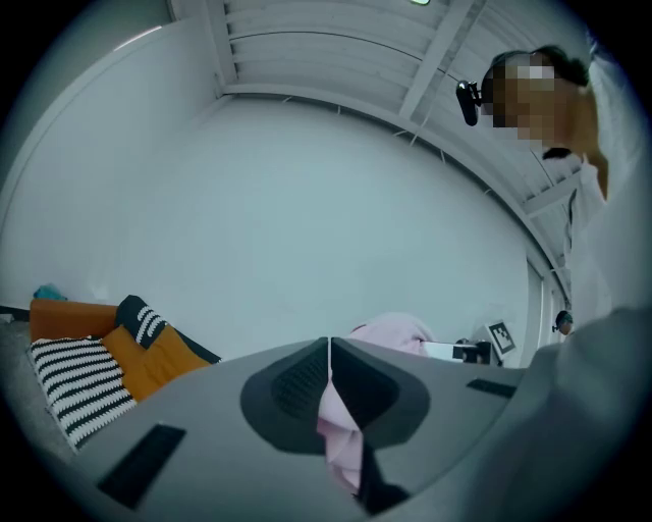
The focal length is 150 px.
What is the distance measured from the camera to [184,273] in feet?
2.140

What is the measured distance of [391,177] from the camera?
102.2 cm

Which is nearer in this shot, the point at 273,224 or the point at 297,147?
the point at 273,224

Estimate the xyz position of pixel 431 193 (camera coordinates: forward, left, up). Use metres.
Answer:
(1.059, -0.858, 0.558)

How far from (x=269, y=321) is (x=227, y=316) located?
21.1cm

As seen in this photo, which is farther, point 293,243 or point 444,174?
point 444,174

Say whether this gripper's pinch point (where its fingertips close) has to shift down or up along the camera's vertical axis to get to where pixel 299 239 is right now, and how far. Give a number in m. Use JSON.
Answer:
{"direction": "up", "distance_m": 0.170}

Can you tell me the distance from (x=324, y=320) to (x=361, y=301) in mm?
211

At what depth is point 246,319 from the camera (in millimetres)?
658

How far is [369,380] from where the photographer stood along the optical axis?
6.5 centimetres

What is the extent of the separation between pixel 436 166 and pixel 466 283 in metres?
1.129

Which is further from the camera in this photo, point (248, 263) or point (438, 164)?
point (438, 164)

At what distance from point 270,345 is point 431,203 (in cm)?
143.0

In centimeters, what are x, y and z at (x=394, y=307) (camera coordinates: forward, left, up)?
(78.3, -37.2, -25.4)

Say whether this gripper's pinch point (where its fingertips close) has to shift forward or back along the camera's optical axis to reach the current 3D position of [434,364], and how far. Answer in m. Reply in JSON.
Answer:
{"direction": "back", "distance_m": 0.052}

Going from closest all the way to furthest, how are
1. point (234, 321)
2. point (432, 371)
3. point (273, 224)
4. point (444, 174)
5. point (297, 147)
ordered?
point (432, 371) → point (234, 321) → point (273, 224) → point (297, 147) → point (444, 174)

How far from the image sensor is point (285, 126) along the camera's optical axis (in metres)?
1.027

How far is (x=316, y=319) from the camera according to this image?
711 millimetres

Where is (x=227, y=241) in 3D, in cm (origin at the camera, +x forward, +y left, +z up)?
(73.6, 52.9, 10.7)

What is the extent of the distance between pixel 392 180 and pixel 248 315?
126.7 cm

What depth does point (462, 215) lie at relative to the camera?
107.4 cm

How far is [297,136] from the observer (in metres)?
1.009

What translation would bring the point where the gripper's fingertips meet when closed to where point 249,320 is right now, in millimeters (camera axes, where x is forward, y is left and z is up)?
(550, 377, -230)

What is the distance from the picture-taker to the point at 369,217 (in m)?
0.900

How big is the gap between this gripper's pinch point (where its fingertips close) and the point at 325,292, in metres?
0.649

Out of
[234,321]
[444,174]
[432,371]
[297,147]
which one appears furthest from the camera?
[444,174]

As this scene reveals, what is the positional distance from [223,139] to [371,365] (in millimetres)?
1616
